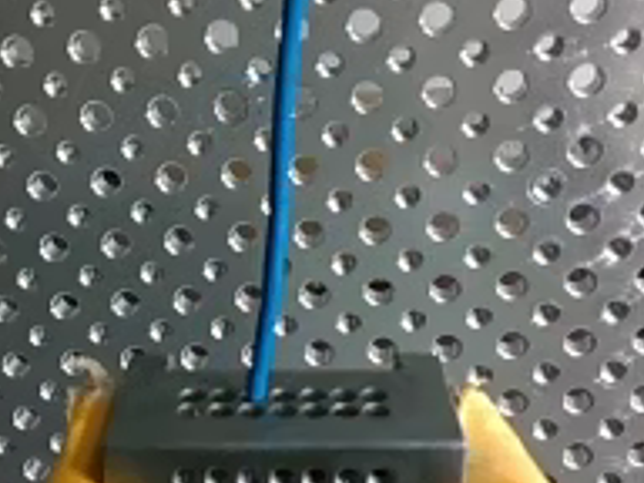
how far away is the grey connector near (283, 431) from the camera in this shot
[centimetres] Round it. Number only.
12
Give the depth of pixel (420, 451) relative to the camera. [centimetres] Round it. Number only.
12
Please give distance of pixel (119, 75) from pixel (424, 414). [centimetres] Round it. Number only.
20
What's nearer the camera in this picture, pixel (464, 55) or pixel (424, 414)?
pixel (424, 414)
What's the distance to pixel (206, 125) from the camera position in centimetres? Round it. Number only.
30
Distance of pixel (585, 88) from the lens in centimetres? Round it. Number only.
29
